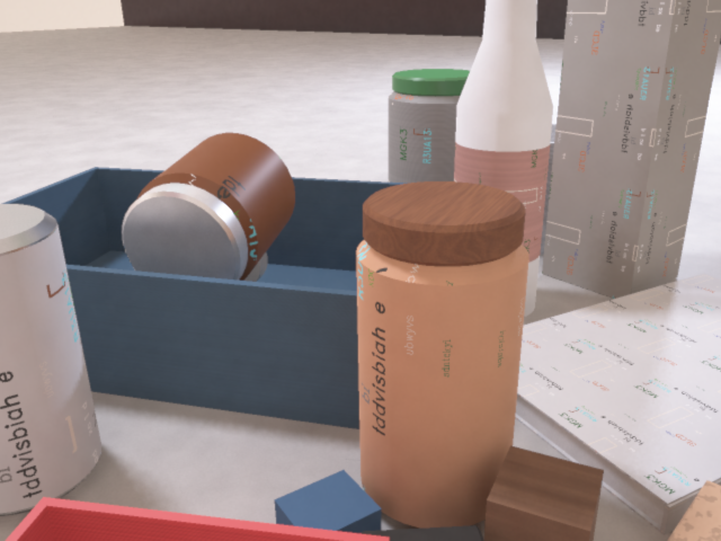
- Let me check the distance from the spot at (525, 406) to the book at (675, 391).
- approximately 3.0 inches
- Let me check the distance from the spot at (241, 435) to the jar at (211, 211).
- approximately 4.6 inches
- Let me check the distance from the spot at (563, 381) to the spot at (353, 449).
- approximately 4.6 inches
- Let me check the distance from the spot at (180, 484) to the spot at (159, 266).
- approximately 5.0 inches
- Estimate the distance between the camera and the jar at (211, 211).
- approximately 13.8 inches
